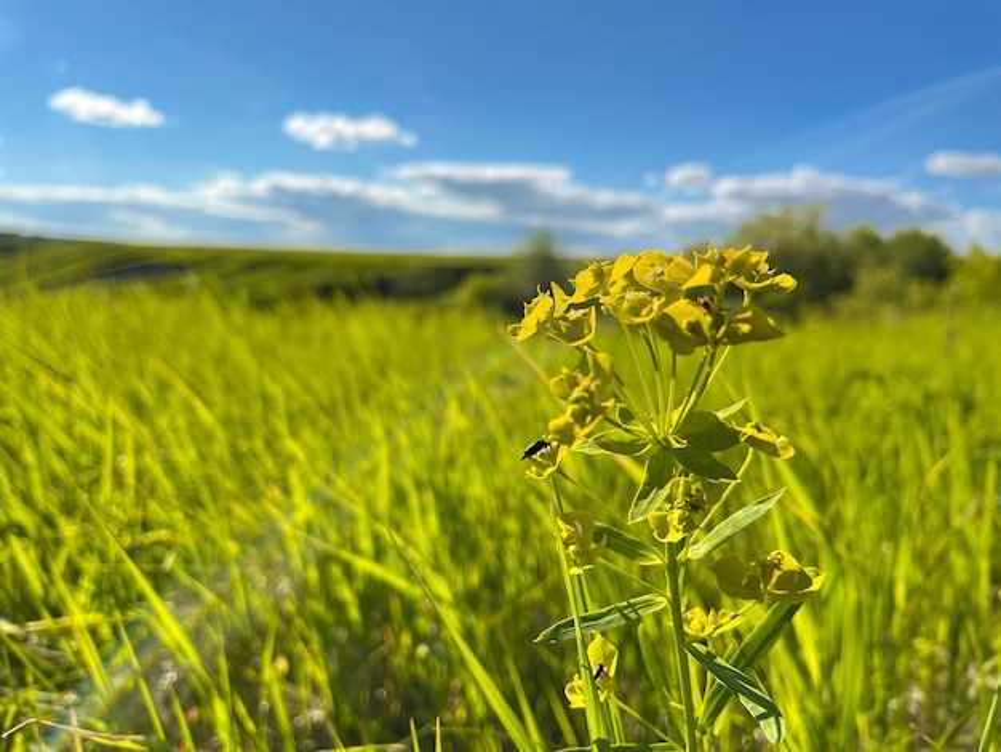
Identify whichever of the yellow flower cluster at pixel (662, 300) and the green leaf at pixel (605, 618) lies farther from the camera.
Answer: the green leaf
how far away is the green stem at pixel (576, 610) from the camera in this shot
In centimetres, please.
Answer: approximately 29.2 centimetres
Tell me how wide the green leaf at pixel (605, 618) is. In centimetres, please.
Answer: approximately 0.6 centimetres
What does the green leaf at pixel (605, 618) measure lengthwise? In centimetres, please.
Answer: approximately 4.0 centimetres
